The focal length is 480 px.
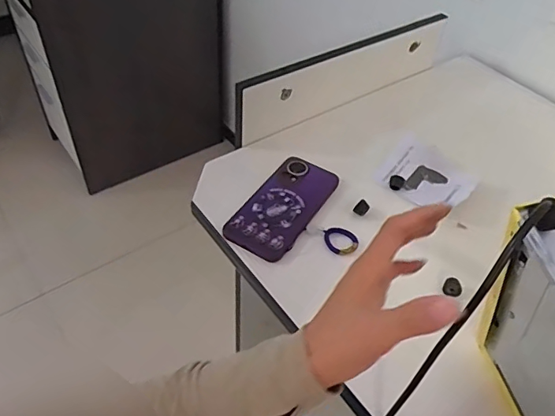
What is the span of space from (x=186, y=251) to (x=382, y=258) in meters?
1.35

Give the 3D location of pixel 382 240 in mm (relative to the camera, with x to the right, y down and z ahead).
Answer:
(74, 23, 337)

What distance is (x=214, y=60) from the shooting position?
1581 millimetres

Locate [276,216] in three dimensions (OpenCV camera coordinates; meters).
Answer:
(-0.001, 0.010, 0.573)

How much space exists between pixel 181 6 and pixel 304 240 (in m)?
0.97

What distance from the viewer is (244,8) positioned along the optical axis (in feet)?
4.89

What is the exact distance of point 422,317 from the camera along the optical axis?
0.921 feet

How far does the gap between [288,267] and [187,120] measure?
4.088ft

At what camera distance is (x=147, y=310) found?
164.5 cm

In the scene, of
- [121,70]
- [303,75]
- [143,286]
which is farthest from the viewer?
[143,286]

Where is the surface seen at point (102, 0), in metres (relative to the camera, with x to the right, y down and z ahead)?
(-0.356, -0.422, 0.978)

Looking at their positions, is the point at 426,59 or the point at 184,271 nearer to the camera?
the point at 426,59

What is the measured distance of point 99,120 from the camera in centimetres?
139.0

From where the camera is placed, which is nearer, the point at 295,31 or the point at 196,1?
the point at 196,1

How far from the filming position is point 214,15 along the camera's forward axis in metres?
1.43

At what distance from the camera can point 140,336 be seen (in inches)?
65.24

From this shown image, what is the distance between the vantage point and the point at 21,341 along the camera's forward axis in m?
1.45

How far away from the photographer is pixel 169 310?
1.67 metres

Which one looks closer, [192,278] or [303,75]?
[303,75]

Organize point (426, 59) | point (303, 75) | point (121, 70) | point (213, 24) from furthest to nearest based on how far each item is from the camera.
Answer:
point (213, 24) > point (121, 70) > point (426, 59) > point (303, 75)

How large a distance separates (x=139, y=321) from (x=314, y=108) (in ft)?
3.94

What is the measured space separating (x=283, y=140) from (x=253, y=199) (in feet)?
0.47

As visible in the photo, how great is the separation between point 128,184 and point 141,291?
1.199 ft
